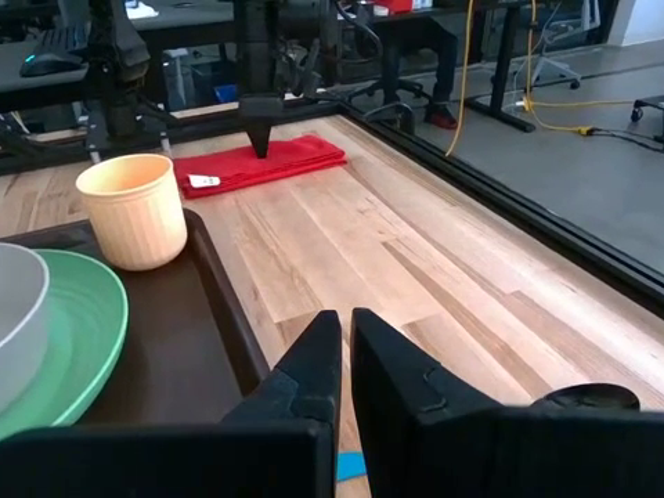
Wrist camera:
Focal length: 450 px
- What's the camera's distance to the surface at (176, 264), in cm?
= 42.6
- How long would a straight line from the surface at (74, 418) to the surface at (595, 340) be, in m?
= 0.359
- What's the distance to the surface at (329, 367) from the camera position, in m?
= 0.073
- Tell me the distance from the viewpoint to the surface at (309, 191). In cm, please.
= 56.1
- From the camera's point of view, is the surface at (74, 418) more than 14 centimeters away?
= yep
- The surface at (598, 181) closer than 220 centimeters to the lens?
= nope
